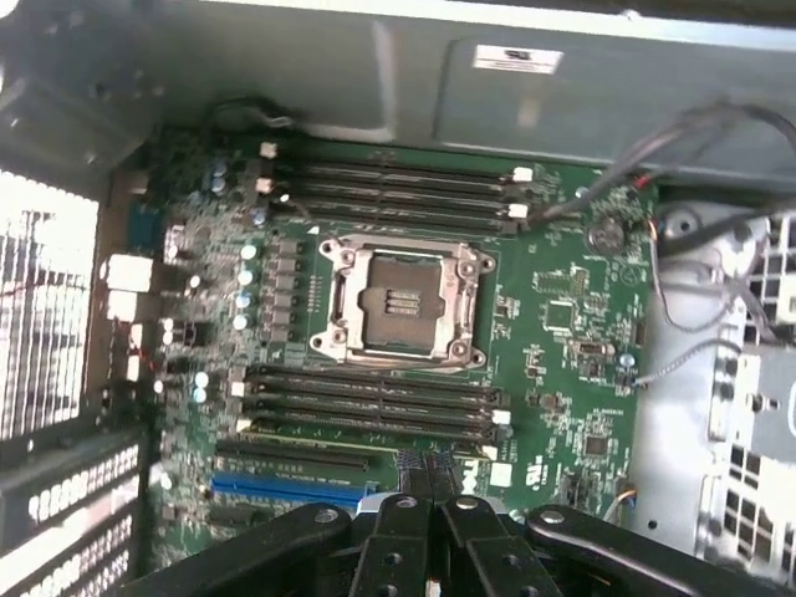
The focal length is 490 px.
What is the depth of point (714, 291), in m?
0.301
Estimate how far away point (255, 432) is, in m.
0.290
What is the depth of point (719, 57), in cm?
16.4
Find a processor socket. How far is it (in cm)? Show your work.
Pixel: (404, 292)
Edges: (330, 297), (475, 310)
Size in pixels = sqrt((475 - 330)**2 + (310 - 297)**2) = 146 px
Actual size ~ 8.4 cm
Distance = focal length * actual size / size in pixels = 490 * 8.4 / 146 = 28.2 cm
